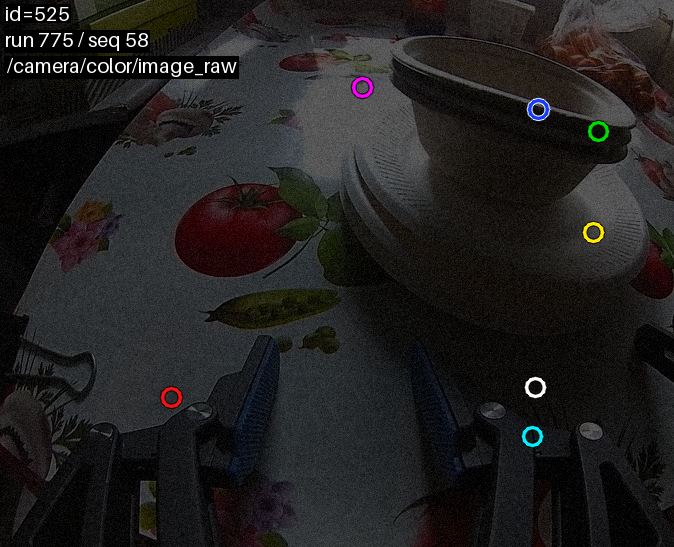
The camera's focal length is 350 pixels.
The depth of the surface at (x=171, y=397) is 118 millimetres.
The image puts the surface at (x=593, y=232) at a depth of 143 millimetres.
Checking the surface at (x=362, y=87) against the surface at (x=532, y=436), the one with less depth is the surface at (x=532, y=436).
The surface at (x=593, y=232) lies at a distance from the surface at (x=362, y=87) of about 228 millimetres.
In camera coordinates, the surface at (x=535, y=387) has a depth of 117 millimetres.
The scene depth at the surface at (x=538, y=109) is 94 millimetres.
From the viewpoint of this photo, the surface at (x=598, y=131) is 94 millimetres away.
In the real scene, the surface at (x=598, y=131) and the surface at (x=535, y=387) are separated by 104 millimetres, point to point.
